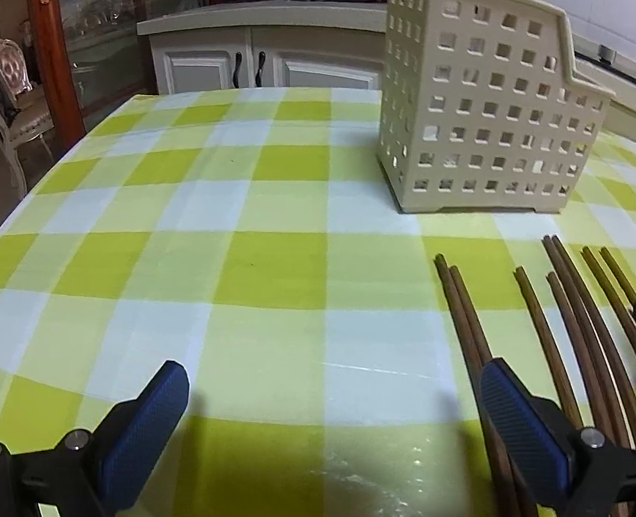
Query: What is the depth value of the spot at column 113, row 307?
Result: 0.171 m
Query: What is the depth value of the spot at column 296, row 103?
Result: 0.373 m
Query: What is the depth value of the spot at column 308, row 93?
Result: 0.399 m
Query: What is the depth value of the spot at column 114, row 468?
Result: 0.062 m
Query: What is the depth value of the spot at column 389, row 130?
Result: 0.232 m
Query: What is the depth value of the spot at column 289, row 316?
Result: 0.169 m
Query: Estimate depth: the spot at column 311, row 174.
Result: 0.260 m
